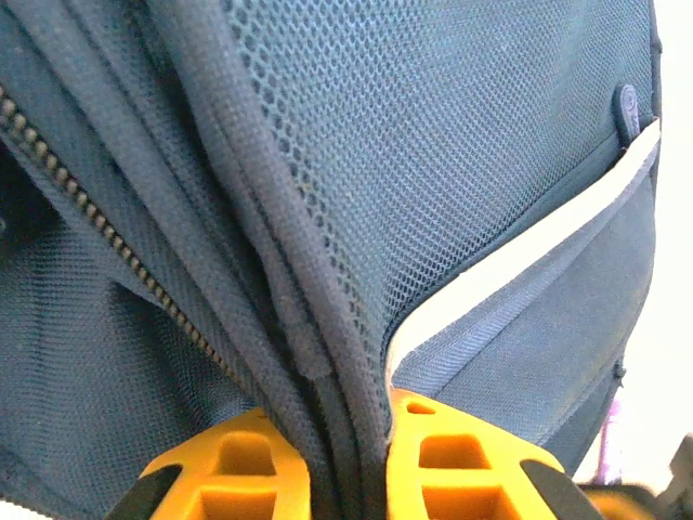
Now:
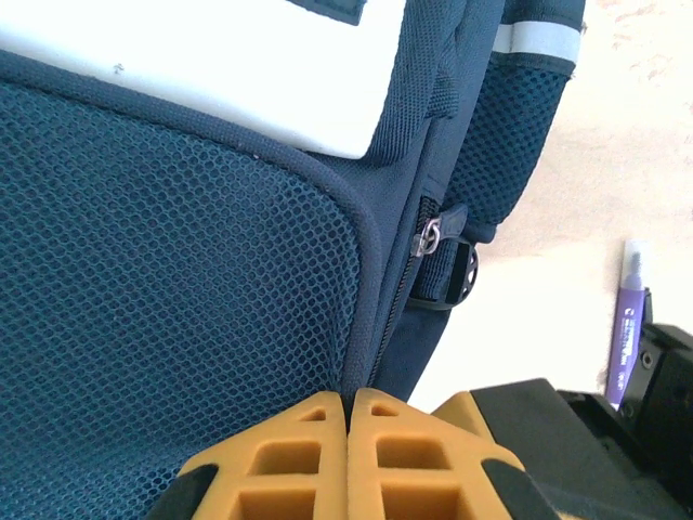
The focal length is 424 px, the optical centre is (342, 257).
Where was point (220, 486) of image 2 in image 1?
on the gripper
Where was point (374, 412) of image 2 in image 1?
on the gripper
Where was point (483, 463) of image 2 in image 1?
on the gripper
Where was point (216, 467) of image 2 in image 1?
on the gripper
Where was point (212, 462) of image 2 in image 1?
on the gripper
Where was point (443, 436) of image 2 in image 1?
on the gripper
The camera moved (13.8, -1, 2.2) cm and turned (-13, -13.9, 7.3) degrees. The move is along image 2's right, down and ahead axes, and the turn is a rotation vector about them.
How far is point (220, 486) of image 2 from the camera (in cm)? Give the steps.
Match in image 1: it moves with the camera, so can't triangulate
Estimated depth: about 5.8 cm
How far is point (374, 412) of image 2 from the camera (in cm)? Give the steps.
Match in image 1: it moves with the camera, so can't triangulate
Estimated depth: about 8.1 cm
